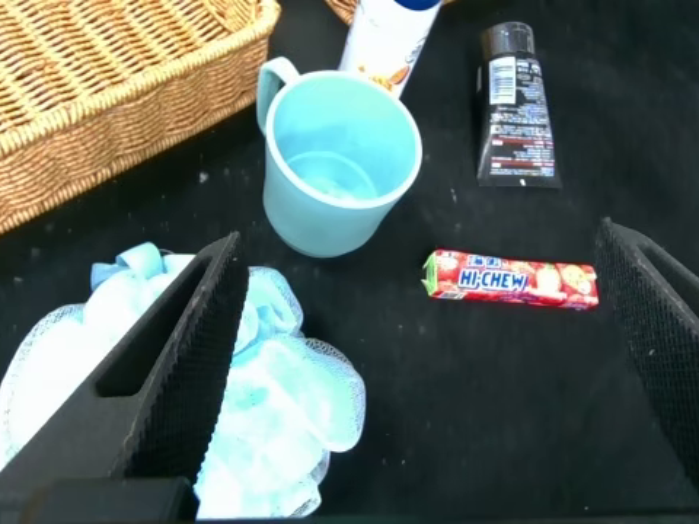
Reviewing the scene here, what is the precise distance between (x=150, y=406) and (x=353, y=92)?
0.215 meters

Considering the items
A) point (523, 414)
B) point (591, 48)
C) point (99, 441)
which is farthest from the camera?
point (591, 48)

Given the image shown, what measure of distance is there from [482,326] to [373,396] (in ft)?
0.296

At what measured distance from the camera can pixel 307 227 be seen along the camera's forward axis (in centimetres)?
26.1

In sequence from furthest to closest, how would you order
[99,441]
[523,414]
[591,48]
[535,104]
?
1. [591,48]
2. [535,104]
3. [523,414]
4. [99,441]

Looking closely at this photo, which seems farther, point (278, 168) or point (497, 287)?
point (497, 287)

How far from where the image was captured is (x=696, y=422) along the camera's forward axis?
3.14 inches

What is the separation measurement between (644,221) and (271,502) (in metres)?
0.363

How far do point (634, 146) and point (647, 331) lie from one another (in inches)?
15.34

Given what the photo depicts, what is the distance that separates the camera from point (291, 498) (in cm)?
19.2

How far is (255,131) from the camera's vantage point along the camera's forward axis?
330 millimetres

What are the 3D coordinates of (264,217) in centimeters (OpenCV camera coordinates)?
(-5.5, -2.9, 31.0)

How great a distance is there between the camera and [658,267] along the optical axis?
95 mm

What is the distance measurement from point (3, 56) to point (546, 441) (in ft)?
1.362

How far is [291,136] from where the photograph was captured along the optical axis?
269 mm

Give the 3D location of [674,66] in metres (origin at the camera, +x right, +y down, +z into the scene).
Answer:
(0.337, -0.203, 0.459)

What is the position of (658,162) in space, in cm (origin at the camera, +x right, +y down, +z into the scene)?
(28.3, -9.1, 40.7)

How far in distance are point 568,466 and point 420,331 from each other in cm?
12.9

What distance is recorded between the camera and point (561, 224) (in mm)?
360

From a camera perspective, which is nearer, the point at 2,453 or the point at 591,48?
the point at 2,453

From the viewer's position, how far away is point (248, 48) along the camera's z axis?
28.3cm

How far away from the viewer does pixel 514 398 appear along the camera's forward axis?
30.2cm

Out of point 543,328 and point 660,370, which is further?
point 543,328
